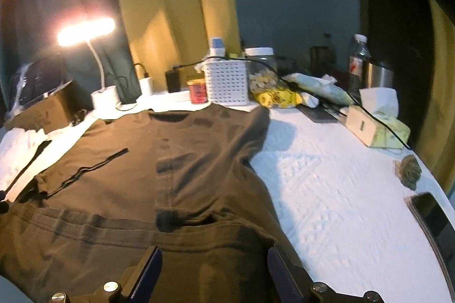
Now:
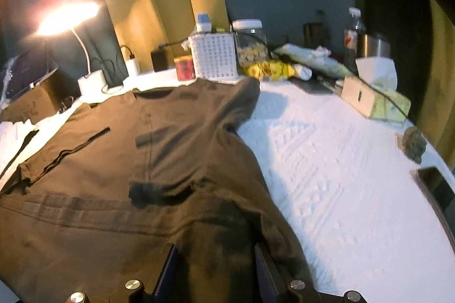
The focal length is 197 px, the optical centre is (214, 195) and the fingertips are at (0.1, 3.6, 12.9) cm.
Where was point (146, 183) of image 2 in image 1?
[171, 211]
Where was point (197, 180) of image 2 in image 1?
[217, 210]
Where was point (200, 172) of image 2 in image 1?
[219, 202]
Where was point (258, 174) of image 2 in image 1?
[270, 206]
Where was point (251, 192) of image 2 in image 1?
[264, 222]
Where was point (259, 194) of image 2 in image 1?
[271, 224]
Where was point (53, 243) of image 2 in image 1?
[77, 258]
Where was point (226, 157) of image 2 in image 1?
[242, 189]
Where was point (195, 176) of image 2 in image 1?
[215, 205]
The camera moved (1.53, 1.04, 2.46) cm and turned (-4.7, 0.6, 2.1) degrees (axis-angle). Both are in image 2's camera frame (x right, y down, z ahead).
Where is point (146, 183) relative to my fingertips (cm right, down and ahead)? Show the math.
Same point in image 1: (171, 211)
Lens distortion: too large to triangulate
Depth ≈ 16.7 cm
Right of the camera ≈ -6.0 cm
Down from the camera ≈ -1.1 cm
Offset = (right, down, depth) − fingertips = (-6.0, -1.1, 16.7) − (0.1, 3.6, 12.9) = (-6.1, -4.7, 3.8) cm
Between the fingers? no
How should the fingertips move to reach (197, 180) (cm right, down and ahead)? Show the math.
Same point in image 1: (217, 210)
Lens distortion: small
Without the rotation = (217, 210) rotated by (4.7, -0.6, -2.1) degrees = (215, 194)
Shift in x = 215 − 197 = 18 px
Pixels from centre = 215 − 214 = 1 px
Depth = (focal length × move right − pixels from centre × move ahead) ÷ shift = (197 × 1.53 − 1 × 2.46) ÷ 18 = (301.41 − 2.46) ÷ 18 = 298.95 ÷ 18 = 16.6 cm
Right of the camera = (x − centre x) × depth ÷ focal length = (197 − 214) × 16.6 ÷ 197 = -1.4 cm
Down from the camera = (y − centre y) × depth ÷ focal length = (180 − 195) × 16.6 ÷ 197 = -1.3 cm
Offset = (right, down, depth) − fingertips = (-1.4, -1.3, 16.6) − (0.1, 3.6, 12.9) = (-1.5, -4.9, 3.7) cm
Between the fingers? no
